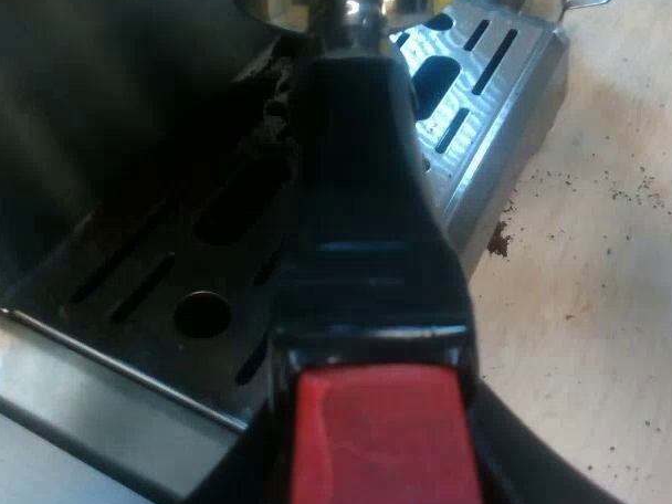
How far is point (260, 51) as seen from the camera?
1.062ft

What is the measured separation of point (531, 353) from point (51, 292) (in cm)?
19.8

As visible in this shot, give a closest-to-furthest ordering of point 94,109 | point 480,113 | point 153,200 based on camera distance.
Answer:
point 94,109, point 153,200, point 480,113

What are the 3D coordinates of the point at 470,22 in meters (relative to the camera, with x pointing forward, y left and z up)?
(0.365, -0.072, 0.123)

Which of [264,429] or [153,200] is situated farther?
[153,200]

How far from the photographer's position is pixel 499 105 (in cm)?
32.0

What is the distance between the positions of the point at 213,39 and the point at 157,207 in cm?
7.8

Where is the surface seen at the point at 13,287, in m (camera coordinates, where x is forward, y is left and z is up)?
(0.225, 0.107, -0.012)

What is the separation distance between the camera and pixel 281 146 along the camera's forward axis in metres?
0.288

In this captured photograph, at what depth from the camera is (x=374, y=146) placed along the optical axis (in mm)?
108

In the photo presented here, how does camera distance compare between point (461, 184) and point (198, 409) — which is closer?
point (198, 409)

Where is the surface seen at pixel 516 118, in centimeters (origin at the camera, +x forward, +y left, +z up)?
(31.7, -8.5, 6.3)

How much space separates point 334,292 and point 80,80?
168 mm

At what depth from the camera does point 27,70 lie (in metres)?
0.196

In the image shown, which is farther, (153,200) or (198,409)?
(153,200)

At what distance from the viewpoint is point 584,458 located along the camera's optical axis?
26.6 centimetres

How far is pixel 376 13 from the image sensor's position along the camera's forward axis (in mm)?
146

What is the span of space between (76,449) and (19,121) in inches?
3.89

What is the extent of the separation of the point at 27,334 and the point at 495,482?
7.21 inches

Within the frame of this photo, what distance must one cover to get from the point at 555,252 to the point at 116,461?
0.233 metres

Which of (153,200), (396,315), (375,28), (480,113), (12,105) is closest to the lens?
(396,315)

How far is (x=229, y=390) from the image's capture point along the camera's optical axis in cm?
20.9

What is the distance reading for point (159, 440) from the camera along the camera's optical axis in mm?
201
